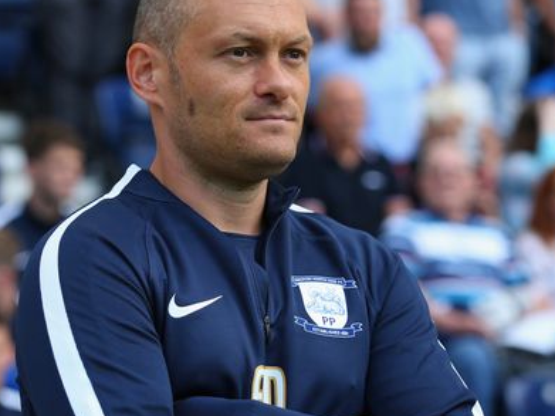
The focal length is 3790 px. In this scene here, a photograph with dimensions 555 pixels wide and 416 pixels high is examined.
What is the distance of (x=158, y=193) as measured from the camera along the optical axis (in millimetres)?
6276

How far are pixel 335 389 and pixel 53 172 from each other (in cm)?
1209

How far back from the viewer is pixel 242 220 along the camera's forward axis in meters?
6.30

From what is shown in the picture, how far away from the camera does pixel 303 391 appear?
19.8 feet

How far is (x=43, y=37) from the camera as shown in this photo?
833 inches

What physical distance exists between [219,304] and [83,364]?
0.27 meters

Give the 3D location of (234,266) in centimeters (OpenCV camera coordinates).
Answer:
(-7, 9, 612)

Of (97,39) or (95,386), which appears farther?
(97,39)

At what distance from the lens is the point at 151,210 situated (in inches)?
244

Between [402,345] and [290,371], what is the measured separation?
338 mm

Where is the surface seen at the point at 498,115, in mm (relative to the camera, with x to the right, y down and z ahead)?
(1413, -589, 24201)

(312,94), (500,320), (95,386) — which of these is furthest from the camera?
(312,94)

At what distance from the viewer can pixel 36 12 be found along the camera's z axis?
22.2m

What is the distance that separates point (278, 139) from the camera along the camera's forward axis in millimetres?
6058

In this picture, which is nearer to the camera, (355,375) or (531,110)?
(355,375)

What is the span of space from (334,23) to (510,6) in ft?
7.60

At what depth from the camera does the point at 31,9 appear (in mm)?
22369

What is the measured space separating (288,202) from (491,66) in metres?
18.2

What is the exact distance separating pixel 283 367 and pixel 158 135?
54 centimetres

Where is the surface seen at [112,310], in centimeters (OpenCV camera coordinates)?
(-26, 16, 587)

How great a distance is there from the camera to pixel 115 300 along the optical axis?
5.89 meters

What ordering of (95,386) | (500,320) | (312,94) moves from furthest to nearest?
(312,94) > (500,320) > (95,386)

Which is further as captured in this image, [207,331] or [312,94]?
[312,94]
